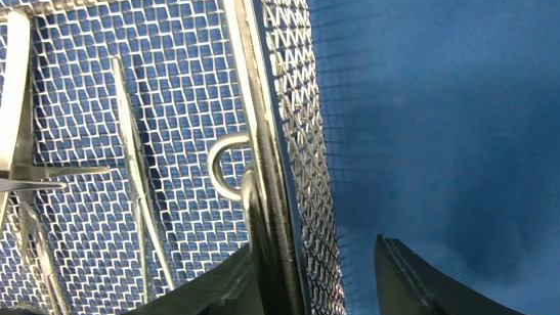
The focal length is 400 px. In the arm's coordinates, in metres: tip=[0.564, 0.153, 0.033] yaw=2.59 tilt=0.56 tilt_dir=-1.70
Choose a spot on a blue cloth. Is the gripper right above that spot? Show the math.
Blue cloth: pixel (487, 73)
Spot straight below the gripper: (325, 226)
Error right in the image ≈ 0.052 m
Error up in the image ≈ 0.060 m
Image right, in the arm's axes = (cos(yaw), sin(yaw)) = (cos(2.59), sin(2.59)) = (-0.852, 0.524)
Image up, in the arm's axes = (-sin(yaw), cos(yaw)) = (-0.524, -0.852)
Move = error right · image right + error up · image up = 0.052 · (-0.852, 0.524) + 0.060 · (-0.524, -0.852) = (-0.076, -0.024) m
Target = tip + move = (0.564, 0.153) + (-0.076, -0.024) = (0.488, 0.129) m
Length of the move = √((-0.076)² + (-0.024)²) = 0.080 m
Lined up (within 0.02 m)? 0.080 ≥ 0.02, so no
